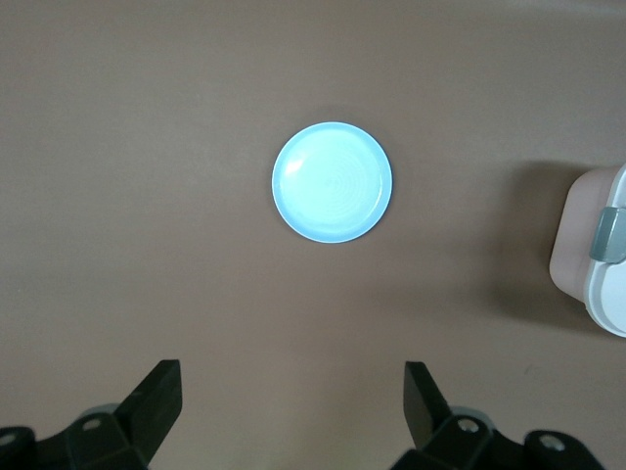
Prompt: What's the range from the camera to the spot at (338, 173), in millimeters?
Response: Around 596 mm.

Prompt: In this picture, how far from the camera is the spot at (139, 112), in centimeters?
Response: Estimated at 60.6 cm.

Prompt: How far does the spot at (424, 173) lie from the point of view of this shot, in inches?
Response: Looks like 23.5 in.

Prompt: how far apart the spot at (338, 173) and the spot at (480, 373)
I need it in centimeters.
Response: approx 41.0 cm

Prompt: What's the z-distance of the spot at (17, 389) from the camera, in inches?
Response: About 26.7 in.

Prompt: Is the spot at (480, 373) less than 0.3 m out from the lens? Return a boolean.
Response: false

